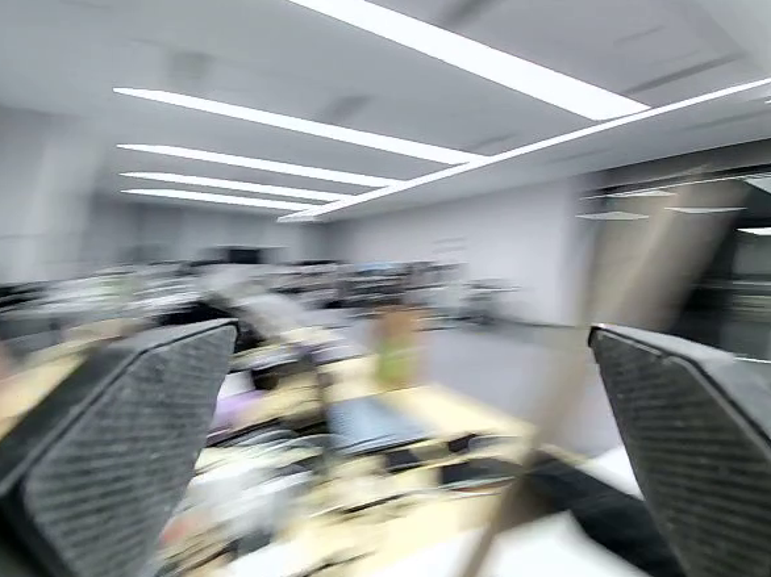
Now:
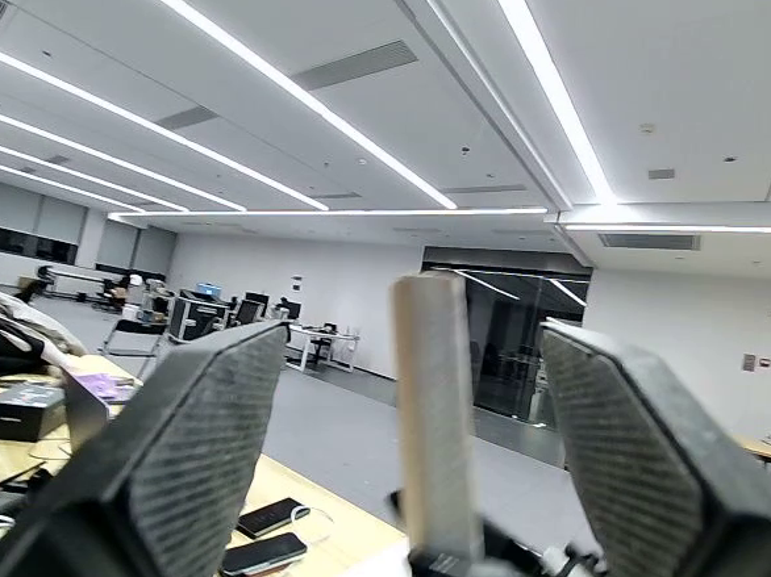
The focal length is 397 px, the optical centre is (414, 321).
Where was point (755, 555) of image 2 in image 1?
on the gripper
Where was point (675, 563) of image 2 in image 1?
on the gripper
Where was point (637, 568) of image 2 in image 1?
on the gripper
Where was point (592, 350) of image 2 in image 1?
on the gripper
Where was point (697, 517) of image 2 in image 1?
on the gripper
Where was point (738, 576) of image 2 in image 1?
on the gripper
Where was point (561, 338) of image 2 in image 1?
on the gripper
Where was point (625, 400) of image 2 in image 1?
on the gripper
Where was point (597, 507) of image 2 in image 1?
on the gripper
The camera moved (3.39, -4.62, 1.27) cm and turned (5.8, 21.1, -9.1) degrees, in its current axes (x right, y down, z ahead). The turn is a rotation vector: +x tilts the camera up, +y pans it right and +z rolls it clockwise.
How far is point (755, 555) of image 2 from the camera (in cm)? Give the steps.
Match in image 1: it moves with the camera, so can't triangulate
Estimated depth ≈ 4.6 cm
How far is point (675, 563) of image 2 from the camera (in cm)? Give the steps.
Match in image 1: it moves with the camera, so can't triangulate
Estimated depth ≈ 5.4 cm
